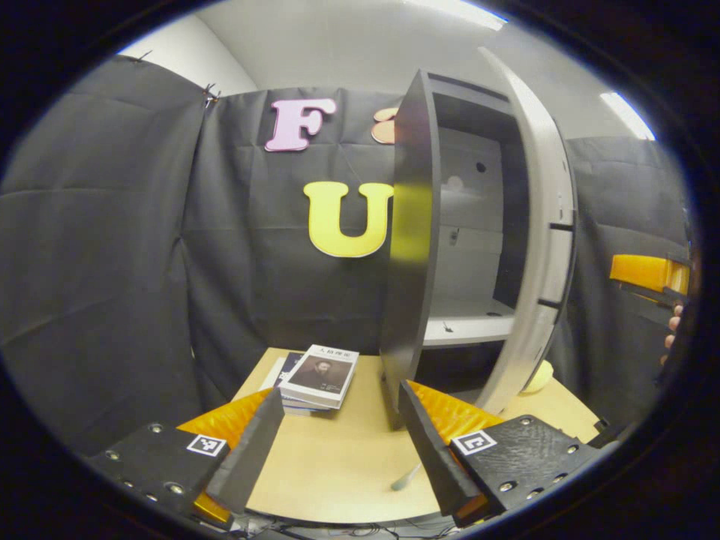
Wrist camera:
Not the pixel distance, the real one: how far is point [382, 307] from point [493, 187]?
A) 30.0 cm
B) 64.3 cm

B

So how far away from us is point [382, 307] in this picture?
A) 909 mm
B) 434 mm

A

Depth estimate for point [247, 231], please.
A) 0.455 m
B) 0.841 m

B

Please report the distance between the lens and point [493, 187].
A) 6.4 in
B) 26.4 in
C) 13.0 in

B

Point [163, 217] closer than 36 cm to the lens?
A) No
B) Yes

A

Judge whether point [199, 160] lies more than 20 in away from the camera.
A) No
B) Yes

B

